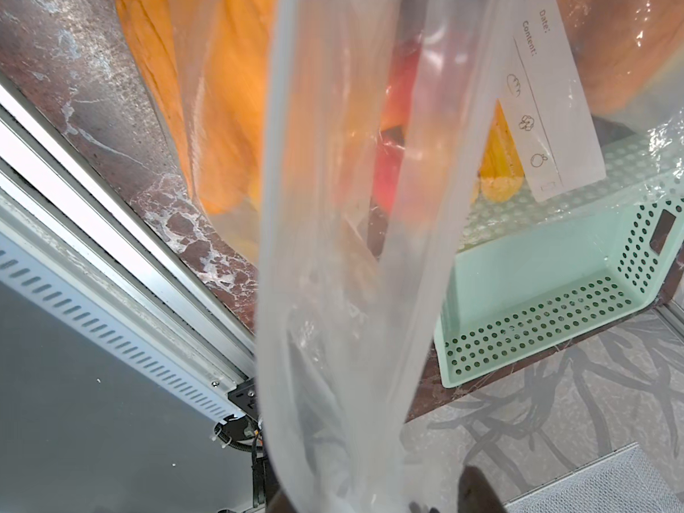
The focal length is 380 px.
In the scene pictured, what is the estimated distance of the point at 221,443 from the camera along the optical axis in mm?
640

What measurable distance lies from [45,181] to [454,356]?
494 mm

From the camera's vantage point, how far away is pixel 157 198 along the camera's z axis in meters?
0.361

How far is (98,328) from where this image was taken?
0.436m

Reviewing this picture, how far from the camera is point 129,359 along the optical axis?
18.70 inches

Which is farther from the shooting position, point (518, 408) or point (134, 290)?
point (518, 408)

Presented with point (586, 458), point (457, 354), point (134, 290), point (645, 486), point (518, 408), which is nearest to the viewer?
point (134, 290)

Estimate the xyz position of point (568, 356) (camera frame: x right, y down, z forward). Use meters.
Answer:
(0.508, 0.210, 0.800)

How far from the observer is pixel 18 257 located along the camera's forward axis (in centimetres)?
36.7

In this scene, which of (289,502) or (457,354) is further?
(457,354)

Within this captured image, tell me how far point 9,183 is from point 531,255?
56.1cm

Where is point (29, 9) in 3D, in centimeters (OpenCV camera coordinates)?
(-19.2, -14.4, 26.7)

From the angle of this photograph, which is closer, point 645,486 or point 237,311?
point 237,311

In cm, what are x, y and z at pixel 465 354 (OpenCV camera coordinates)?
(18.4, 13.6, 54.5)

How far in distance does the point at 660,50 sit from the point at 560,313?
382 mm

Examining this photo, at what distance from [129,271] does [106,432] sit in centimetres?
28.0

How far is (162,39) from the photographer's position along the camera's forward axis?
0.225 m

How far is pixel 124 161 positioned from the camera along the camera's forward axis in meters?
0.336

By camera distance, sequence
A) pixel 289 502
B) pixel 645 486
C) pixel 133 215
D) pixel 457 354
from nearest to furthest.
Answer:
pixel 289 502
pixel 133 215
pixel 457 354
pixel 645 486

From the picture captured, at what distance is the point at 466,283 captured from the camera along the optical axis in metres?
0.524

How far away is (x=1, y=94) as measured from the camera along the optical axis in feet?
0.960

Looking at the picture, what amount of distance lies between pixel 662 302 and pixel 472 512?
935 millimetres

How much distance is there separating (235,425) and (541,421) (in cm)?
59.7
